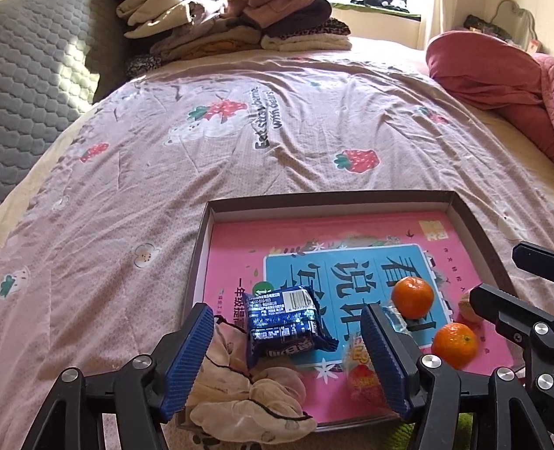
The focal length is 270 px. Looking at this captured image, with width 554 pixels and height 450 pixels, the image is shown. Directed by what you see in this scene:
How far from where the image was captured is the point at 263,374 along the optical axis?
6.50 inches

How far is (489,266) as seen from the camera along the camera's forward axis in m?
0.221

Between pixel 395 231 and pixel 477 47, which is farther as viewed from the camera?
pixel 477 47

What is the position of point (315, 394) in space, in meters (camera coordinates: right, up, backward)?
(0.028, -0.128, -0.173)

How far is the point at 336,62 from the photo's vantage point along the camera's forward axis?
716 mm

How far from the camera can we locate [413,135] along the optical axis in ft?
1.392

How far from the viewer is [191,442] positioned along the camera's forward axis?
148 mm

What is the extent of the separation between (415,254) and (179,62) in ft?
3.661

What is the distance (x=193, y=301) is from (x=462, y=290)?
260mm

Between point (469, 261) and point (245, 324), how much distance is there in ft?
0.805

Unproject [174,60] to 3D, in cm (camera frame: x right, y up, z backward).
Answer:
(-45.0, 71.8, -95.7)

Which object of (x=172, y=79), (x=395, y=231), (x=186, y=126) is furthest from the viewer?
(x=172, y=79)

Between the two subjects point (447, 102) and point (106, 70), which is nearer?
point (447, 102)

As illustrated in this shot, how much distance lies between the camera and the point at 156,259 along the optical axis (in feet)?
0.873

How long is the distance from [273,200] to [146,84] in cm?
69.4

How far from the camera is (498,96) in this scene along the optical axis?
502 mm

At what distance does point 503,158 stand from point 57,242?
751mm

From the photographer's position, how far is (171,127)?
0.462 meters

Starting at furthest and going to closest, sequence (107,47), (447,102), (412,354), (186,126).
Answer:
(107,47)
(447,102)
(186,126)
(412,354)

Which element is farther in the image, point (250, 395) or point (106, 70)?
point (106, 70)

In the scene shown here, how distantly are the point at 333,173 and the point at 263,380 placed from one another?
0.930ft

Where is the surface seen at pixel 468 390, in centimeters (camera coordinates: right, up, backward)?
(5.9, -5.1, -5.6)

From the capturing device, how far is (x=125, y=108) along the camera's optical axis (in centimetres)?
56.3
